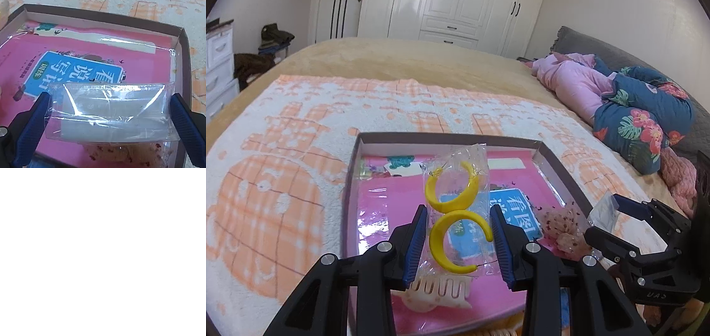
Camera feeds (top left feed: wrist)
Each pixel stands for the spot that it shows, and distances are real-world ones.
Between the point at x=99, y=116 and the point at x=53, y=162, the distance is 0.077 m.
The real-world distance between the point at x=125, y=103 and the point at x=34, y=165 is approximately 0.107 m.
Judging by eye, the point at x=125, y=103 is 0.112 m from the camera.
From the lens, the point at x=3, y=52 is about 0.271 m away.
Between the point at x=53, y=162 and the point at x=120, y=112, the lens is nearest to the point at x=120, y=112.
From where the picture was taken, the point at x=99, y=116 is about 0.109 m away.
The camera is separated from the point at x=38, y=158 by 0.153 m.
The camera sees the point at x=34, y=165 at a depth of 0.148 m.
